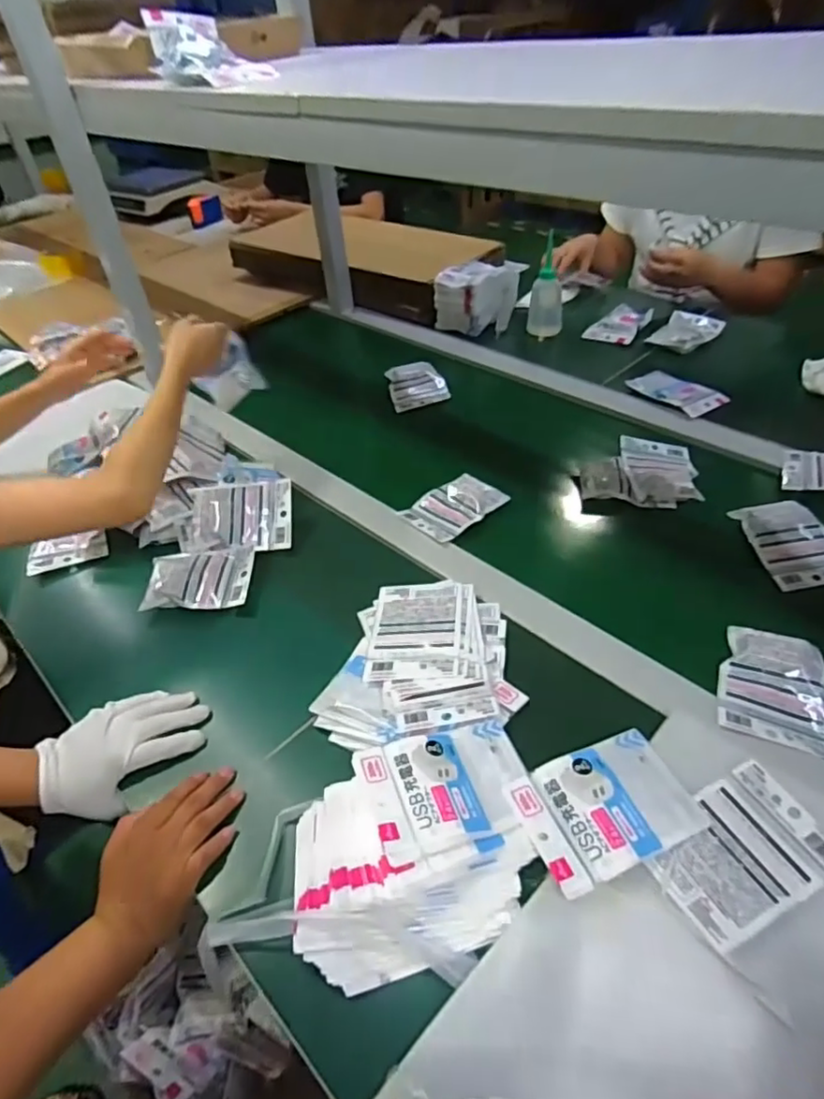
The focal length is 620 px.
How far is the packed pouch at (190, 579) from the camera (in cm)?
76.9
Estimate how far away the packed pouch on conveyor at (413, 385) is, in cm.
110.8
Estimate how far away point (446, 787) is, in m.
0.53
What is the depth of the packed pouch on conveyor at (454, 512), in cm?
84.2
